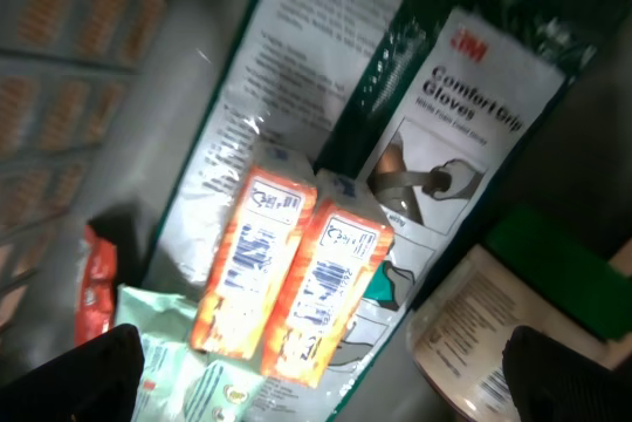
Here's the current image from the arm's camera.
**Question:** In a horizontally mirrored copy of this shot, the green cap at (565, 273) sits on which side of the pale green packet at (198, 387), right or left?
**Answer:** left

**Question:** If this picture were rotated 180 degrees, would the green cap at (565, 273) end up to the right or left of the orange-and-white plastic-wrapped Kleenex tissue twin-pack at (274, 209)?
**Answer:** left

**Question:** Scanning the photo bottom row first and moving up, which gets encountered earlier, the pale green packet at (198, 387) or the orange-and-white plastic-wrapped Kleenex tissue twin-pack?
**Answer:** the pale green packet

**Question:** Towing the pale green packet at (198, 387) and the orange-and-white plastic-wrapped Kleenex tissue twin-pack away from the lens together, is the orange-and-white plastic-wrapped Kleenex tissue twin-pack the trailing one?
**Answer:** yes

